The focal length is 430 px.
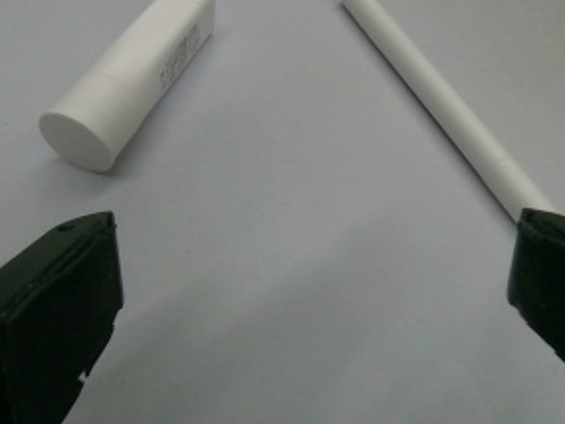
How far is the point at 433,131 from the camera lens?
17.6 cm

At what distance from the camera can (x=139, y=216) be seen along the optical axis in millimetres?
138

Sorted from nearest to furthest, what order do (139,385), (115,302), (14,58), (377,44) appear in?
(115,302) < (139,385) < (14,58) < (377,44)

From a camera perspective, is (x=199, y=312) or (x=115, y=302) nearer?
(x=115, y=302)

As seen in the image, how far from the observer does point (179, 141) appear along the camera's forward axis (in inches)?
6.14

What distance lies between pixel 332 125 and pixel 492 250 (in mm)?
73

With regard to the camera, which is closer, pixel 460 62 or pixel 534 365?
pixel 534 365

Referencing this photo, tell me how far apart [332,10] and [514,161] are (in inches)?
4.51

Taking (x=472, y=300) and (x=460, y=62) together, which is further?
(x=460, y=62)

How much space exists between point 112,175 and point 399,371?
0.110 meters

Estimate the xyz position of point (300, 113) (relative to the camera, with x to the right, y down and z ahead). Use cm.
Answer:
(0.7, -3.9, 17.1)

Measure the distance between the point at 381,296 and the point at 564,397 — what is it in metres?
0.057

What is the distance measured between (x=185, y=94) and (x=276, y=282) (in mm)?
86

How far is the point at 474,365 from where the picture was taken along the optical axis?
0.127 m

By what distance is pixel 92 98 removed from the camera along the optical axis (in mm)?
130

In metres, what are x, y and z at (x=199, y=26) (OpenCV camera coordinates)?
(-0.034, -0.075, 0.171)

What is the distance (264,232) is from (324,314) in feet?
0.105

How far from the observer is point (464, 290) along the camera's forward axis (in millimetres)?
139

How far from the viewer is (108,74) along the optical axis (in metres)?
0.137

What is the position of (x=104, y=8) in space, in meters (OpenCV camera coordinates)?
(-0.081, -0.093, 0.191)

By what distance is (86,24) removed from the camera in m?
0.183

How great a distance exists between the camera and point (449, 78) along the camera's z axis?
196 millimetres

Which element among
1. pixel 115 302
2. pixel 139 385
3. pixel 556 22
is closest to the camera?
pixel 115 302
